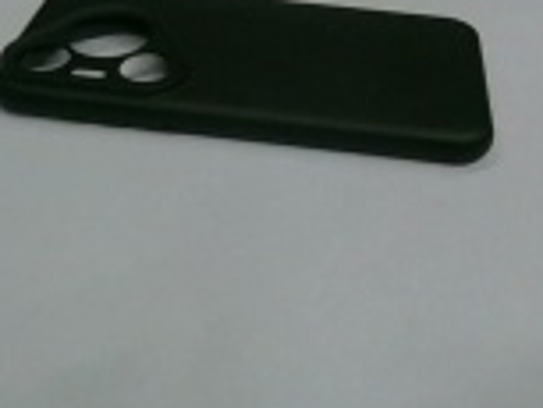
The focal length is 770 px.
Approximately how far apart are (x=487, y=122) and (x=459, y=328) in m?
0.077

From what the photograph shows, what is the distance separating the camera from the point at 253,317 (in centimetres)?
19.7

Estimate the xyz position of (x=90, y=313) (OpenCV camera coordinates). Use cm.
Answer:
(-4.6, 2.7, 19.6)

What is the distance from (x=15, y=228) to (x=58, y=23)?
88 millimetres

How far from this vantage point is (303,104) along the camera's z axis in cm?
24.6

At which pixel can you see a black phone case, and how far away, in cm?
(253,72), 25.7 cm

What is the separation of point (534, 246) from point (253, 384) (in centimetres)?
9.1

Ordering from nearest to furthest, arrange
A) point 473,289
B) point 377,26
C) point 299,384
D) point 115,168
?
point 299,384 < point 473,289 < point 115,168 < point 377,26

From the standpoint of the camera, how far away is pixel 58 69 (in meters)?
0.251

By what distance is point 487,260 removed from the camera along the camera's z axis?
0.215m

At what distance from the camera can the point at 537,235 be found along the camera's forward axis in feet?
0.730

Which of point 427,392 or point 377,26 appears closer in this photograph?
point 427,392

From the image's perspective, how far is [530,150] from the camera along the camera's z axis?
25.0cm

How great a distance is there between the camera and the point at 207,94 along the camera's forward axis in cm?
24.7

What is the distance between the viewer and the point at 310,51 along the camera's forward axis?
268mm

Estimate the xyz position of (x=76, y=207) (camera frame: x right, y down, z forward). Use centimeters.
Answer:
(-5.6, 0.1, 22.2)

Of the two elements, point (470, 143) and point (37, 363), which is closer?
point (37, 363)

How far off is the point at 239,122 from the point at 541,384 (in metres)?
0.116
